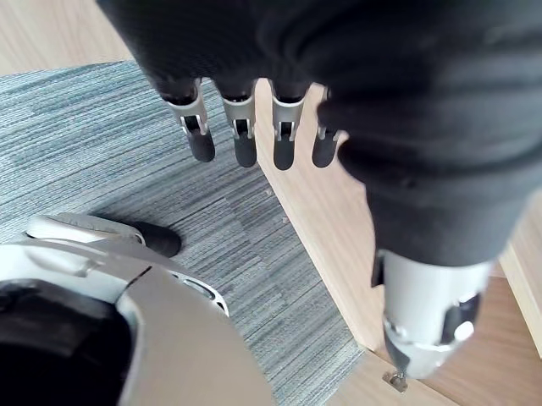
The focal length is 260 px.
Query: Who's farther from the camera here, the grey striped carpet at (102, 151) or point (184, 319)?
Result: The grey striped carpet at (102, 151).
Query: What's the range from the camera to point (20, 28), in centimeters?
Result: ~36.5 centimeters.
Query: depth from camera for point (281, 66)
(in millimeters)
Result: ~64 millimeters.
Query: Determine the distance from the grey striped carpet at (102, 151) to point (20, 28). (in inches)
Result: ~8.7 inches.
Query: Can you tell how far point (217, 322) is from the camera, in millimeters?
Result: ~109 millimeters.
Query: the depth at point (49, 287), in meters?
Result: ~0.110 meters.
